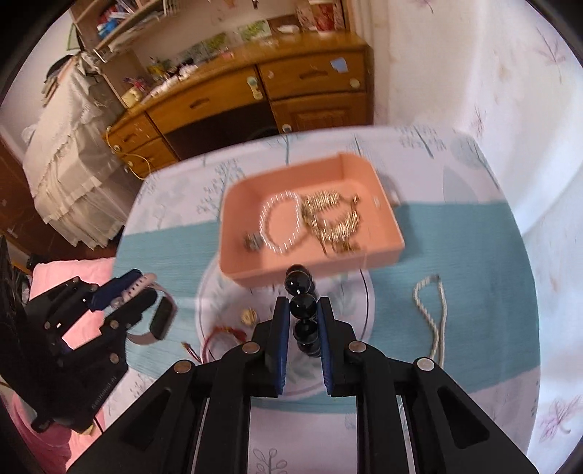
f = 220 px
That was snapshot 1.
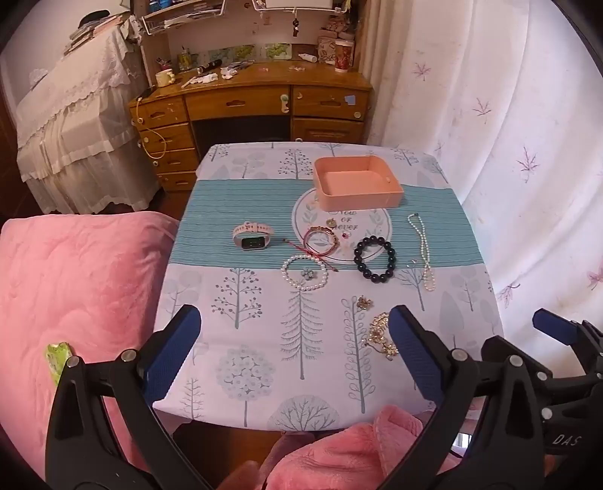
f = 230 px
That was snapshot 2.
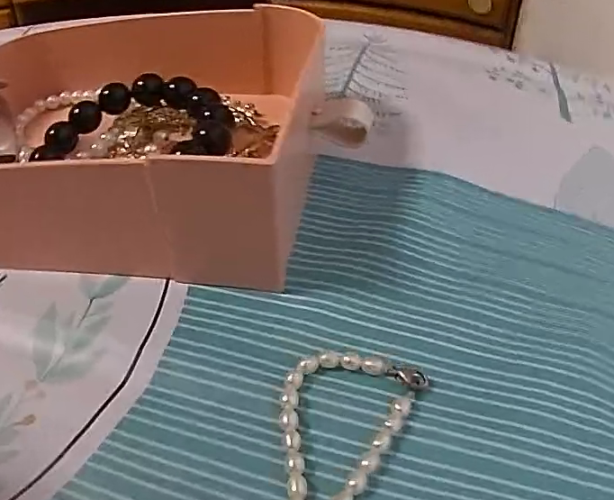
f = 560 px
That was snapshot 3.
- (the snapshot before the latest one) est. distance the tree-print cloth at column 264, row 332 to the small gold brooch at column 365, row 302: 16cm
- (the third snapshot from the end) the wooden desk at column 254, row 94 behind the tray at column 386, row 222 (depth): 41cm
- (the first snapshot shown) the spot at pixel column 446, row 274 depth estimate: 18cm
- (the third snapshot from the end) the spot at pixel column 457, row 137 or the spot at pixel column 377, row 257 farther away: The spot at pixel column 457, row 137
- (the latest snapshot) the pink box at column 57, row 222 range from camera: 17cm
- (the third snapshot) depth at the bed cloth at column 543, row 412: 14cm
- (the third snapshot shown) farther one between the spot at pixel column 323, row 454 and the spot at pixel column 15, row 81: The spot at pixel column 15, row 81
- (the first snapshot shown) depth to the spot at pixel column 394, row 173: 24cm
